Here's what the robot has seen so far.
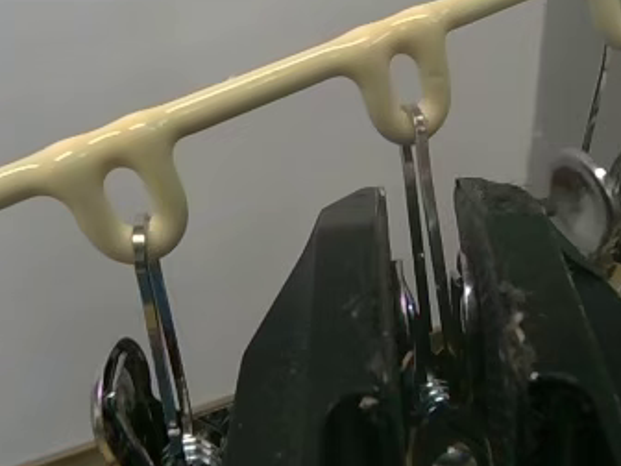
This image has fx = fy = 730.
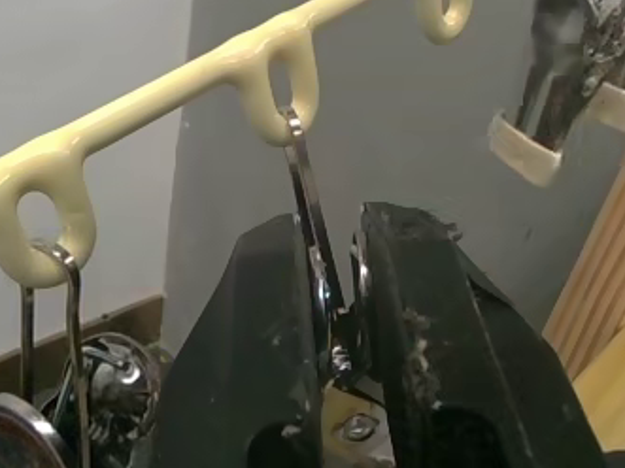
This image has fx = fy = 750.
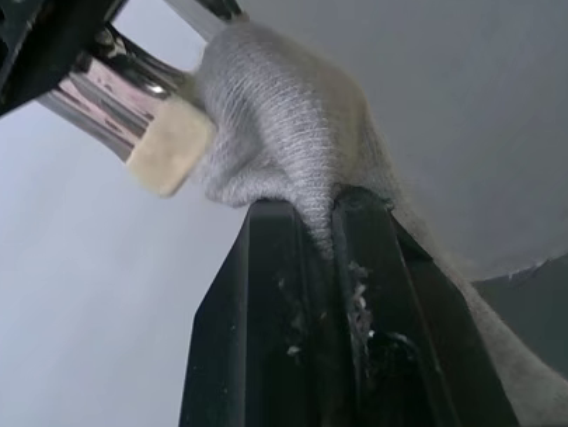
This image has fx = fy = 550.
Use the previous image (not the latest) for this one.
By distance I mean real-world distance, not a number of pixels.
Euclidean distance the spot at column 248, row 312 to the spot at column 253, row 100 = 1.4 in
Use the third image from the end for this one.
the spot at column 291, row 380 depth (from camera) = 2.7 in
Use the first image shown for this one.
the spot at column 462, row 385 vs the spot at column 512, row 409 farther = the spot at column 462, row 385
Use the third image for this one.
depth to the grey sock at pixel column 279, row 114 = 3.7 in
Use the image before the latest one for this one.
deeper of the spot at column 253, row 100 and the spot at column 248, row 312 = the spot at column 253, row 100
